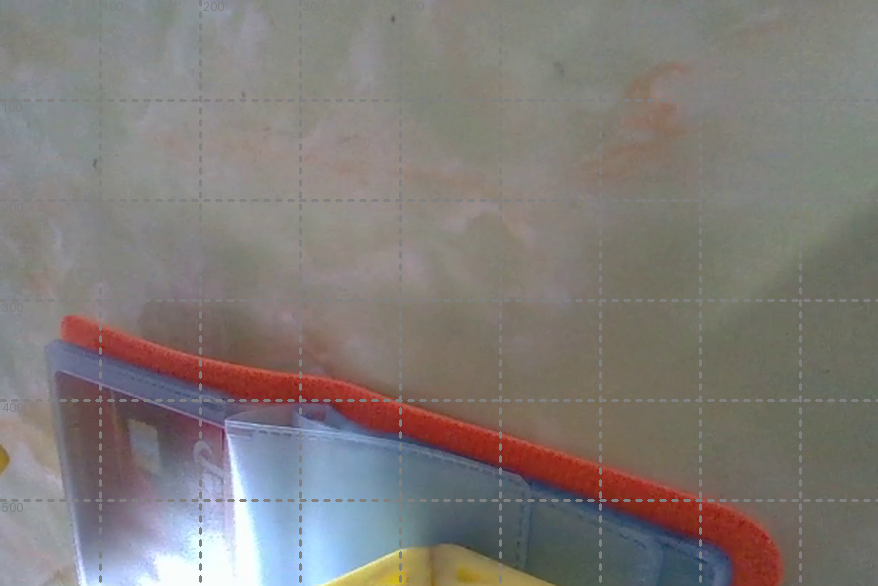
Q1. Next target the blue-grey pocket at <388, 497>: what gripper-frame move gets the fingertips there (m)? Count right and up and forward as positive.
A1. (-0.007, +0.010, +0.007)

